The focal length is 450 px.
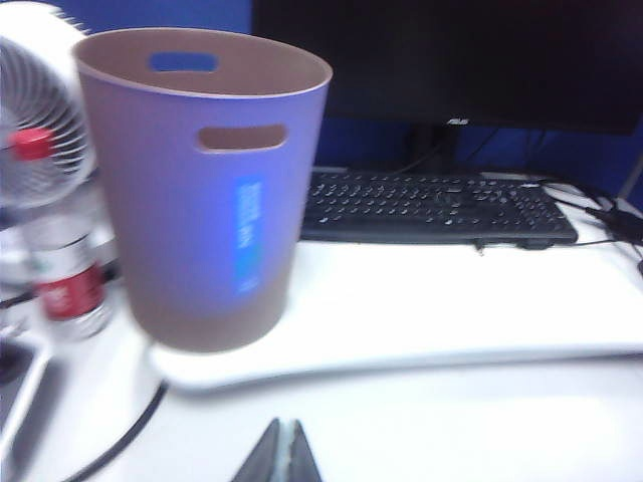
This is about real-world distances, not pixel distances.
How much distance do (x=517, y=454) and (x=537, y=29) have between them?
52.9 centimetres

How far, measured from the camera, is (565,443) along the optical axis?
47.3 cm

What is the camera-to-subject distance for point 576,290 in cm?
60.2

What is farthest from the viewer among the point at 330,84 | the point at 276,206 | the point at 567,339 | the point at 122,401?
the point at 330,84

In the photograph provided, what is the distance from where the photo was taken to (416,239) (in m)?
0.642

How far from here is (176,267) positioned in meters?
0.371

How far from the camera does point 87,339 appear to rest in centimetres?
50.9

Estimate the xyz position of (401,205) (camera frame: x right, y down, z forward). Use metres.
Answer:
(0.106, -0.055, 0.678)

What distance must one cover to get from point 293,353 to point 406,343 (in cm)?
12.3

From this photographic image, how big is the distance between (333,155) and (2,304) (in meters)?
0.543

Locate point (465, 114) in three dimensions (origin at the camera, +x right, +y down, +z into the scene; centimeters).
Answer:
(20.0, -18.8, 67.5)

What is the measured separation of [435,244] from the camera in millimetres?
650

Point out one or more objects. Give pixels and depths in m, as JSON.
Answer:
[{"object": "pink trash can", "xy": [206, 191], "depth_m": 0.328}, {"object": "white fan", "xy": [35, 110], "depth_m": 0.471}, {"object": "red-capped bottle", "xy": [60, 261], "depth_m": 0.452}]

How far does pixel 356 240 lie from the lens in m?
0.630

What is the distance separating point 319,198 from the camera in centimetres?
66.5

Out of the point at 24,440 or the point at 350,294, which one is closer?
the point at 24,440

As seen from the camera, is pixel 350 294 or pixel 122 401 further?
pixel 350 294

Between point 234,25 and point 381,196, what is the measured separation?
1.122 ft
